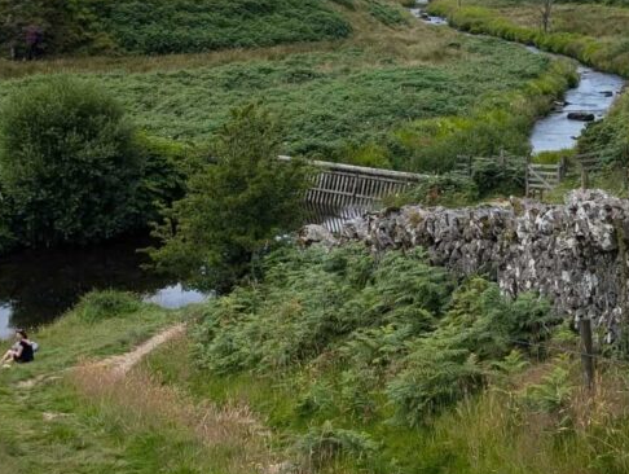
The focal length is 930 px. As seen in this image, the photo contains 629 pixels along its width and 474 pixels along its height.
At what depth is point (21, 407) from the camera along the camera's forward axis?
641 inches

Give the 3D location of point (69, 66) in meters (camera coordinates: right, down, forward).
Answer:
(-14.56, -10.18, 55.60)

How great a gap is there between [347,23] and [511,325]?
61.3 m

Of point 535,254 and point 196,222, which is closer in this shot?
point 535,254

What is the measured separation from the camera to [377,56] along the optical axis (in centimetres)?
6124

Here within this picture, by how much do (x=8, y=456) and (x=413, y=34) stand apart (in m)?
63.7

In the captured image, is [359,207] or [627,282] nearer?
[627,282]

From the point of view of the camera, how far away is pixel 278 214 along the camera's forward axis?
23748 mm

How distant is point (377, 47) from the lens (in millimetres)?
65091

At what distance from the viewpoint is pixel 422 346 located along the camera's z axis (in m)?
12.1

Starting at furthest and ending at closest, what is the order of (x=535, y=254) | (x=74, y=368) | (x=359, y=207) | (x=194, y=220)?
(x=359, y=207) > (x=194, y=220) > (x=74, y=368) > (x=535, y=254)

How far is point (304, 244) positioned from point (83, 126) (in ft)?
49.8

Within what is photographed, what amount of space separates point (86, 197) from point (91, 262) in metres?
2.38

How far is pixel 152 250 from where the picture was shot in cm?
2428

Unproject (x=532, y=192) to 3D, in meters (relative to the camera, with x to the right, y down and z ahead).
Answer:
(5.93, -1.23, 25.14)

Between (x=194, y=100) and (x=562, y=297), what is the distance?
3732cm

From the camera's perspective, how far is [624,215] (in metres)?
10.9

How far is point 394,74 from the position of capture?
2085 inches

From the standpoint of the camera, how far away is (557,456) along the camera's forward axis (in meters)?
8.50

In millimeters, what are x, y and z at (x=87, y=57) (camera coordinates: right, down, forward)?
(-13888, -11036, 57190)

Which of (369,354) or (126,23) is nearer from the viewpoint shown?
(369,354)

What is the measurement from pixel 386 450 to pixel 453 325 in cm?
261

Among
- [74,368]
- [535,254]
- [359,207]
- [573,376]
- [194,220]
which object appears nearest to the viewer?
[573,376]
